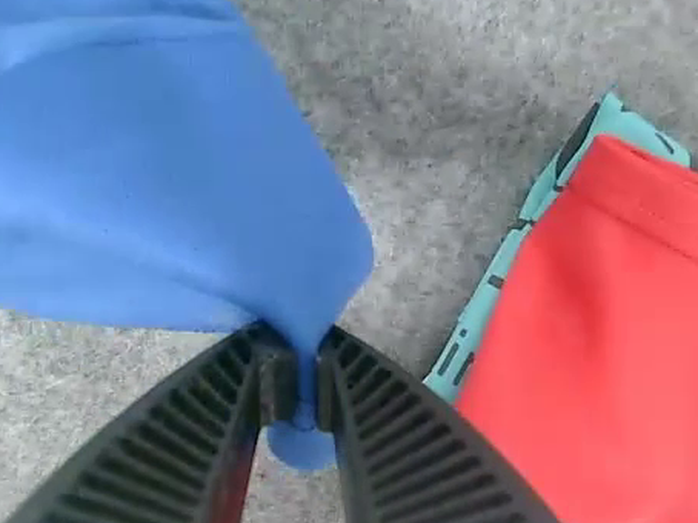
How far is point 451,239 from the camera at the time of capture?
264 mm

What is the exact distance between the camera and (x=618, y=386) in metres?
0.217

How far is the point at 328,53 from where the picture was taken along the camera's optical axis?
0.241m

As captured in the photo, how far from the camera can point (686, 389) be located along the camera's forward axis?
21.9cm

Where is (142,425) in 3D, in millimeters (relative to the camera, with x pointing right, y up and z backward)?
(-29, -23, -99)

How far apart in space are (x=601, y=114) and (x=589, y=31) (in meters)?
0.045

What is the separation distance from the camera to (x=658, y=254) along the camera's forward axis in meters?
0.208

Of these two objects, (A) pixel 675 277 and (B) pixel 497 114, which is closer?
(A) pixel 675 277

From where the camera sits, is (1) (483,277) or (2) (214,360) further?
(1) (483,277)

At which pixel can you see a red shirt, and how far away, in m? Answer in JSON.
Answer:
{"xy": [660, 362], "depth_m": 0.216}

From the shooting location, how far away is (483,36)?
0.246m

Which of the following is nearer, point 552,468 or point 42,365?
point 552,468

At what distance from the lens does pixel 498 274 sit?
23.4 centimetres

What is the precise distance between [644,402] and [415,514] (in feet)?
0.510

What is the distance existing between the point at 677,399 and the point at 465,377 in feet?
0.215

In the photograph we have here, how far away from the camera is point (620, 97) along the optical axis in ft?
0.852

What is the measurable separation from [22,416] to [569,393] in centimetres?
19.2

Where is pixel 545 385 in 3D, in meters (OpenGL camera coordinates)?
(0.061, -0.038, -0.218)
